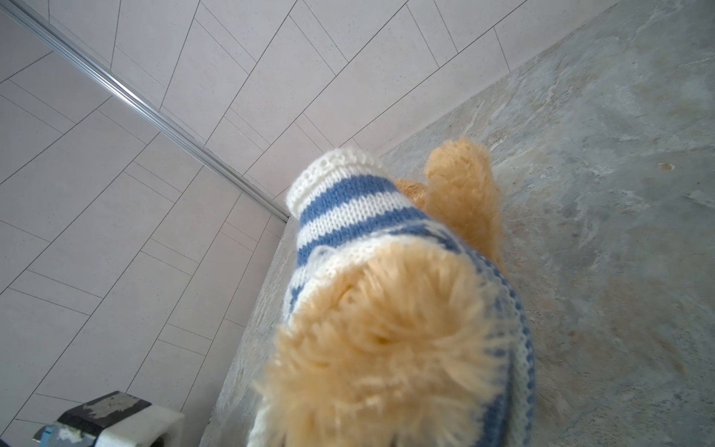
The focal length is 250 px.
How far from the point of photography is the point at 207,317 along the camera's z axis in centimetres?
68.7

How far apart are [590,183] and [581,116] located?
106 millimetres

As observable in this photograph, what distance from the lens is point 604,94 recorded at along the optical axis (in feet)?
1.00

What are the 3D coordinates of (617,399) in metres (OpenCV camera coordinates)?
(0.197, 0.106, 0.180)

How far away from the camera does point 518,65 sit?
457 mm

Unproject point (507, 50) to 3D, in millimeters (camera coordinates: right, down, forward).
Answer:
(292, -318, 449)

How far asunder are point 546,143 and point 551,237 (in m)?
0.14

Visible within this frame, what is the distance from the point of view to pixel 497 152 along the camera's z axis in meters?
0.38

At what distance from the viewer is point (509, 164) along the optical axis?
1.148ft

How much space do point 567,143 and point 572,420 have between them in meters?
0.28

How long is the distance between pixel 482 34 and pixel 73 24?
2.907 ft

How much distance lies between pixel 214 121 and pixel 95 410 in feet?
2.39

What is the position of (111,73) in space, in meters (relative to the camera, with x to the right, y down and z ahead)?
(-0.604, -0.410, 0.655)

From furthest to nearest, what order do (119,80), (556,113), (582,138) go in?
(119,80)
(556,113)
(582,138)

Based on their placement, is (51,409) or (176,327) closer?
(51,409)

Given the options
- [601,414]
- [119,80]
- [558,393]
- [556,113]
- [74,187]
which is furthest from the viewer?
[119,80]

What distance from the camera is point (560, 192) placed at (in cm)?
28.2

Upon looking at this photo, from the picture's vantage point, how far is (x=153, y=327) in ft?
1.98

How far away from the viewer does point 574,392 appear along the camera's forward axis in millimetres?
197

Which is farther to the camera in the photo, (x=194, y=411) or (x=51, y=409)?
(x=194, y=411)

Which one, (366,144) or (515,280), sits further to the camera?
(366,144)

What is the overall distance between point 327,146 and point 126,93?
555mm

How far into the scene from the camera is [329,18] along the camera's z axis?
473mm
